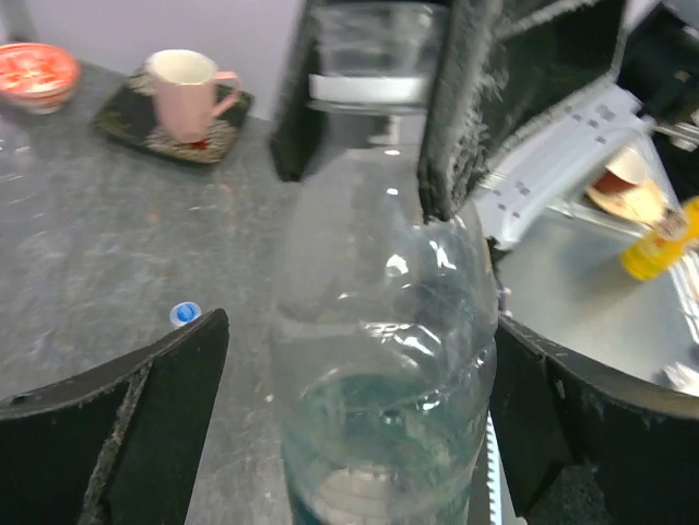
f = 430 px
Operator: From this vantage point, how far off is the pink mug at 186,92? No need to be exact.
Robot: The pink mug at 186,92 sits 0.57 meters from the camera.
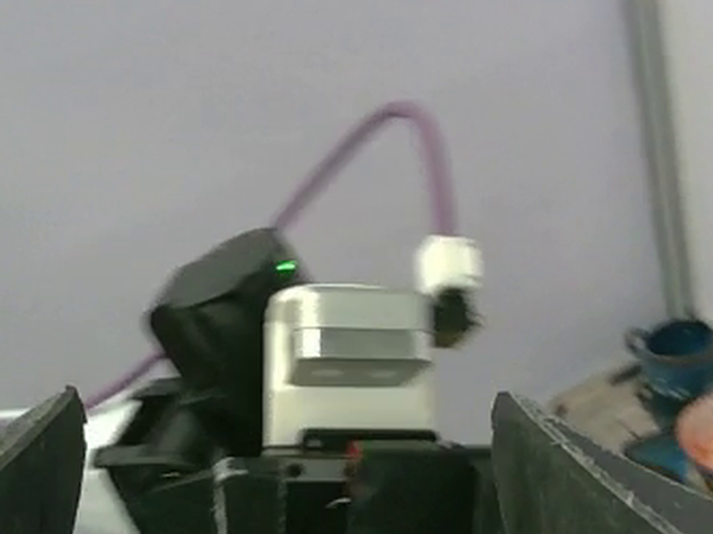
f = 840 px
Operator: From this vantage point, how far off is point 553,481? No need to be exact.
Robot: Point 553,481 sits 0.11 meters from the camera.
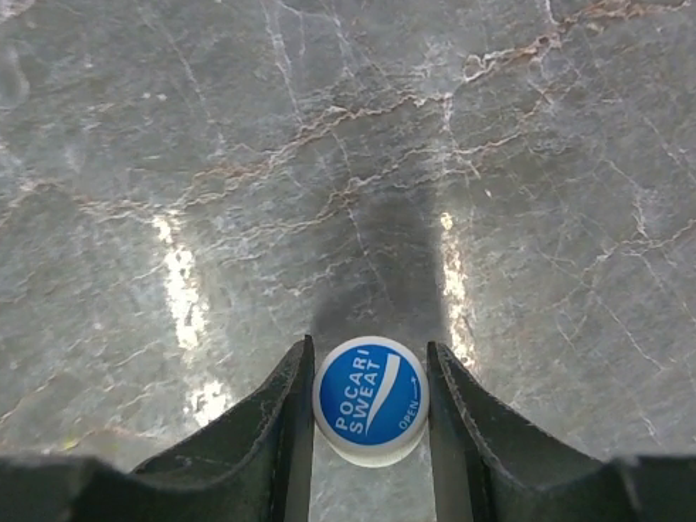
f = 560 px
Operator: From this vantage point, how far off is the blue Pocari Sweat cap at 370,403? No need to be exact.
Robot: The blue Pocari Sweat cap at 370,403 sits 0.12 meters from the camera.
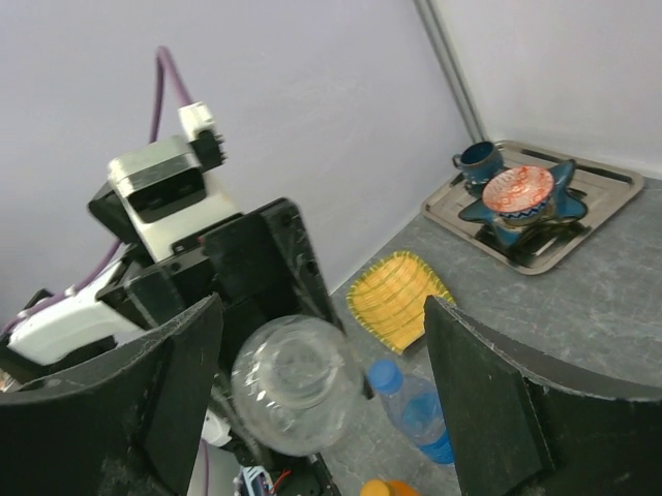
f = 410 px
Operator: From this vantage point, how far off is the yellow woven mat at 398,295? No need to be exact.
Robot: The yellow woven mat at 398,295 sits 0.77 meters from the camera.
